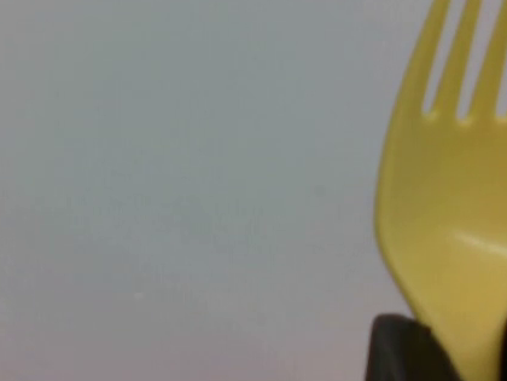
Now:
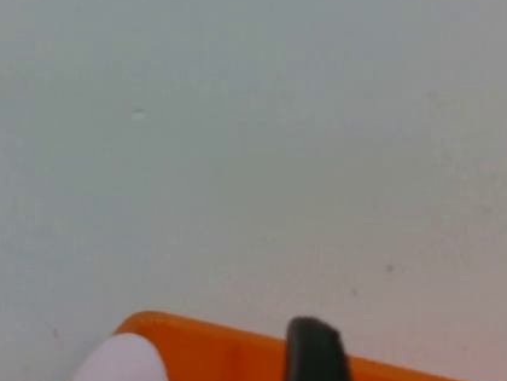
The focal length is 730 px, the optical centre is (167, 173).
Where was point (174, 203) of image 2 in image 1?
[143, 368]
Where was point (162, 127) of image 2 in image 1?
[147, 303]
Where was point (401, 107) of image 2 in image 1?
[346, 343]
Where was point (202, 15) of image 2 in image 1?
[199, 223]
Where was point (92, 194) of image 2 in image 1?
[74, 341]
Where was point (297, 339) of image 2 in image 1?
on the gripper
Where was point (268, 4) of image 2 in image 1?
[254, 231]
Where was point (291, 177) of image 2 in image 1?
[247, 374]
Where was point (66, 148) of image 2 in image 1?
[61, 297]
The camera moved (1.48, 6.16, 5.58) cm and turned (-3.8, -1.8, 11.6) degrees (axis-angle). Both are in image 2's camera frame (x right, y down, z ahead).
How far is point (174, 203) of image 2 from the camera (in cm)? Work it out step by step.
Same point in image 1: (143, 368)
Lens distortion: small
Without the rotation = (143, 368) rotated by (3.8, 1.8, -11.6) degrees = (200, 316)
Shift in y = 316 − 203 = 113 px
Pixels from centre = 316 − 173 = 143 px
Depth = (focal length × move down − pixels from centre × move ahead) / shift = (730 × 6.16 − 143 × 5.58) / 113 = (4496.8 − 797.94) / 113 = 3698.86 / 113 = 32.7 cm
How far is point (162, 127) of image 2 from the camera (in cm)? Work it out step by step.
Same point in image 1: (147, 303)
Lens distortion: small
Without the rotation = (147, 303) rotated by (3.8, 1.8, -11.6) degrees = (191, 253)
Shift in y = 253 − 127 = 126 px
Pixels from centre = 253 − 173 = 80 px
Depth = (focal length × move down − pixels from centre × move ahead) / shift = (730 × 6.16 − 80 × 5.58) / 126 = (4496.8 − 446.4) / 126 = 4050.4 / 126 = 32.1 cm
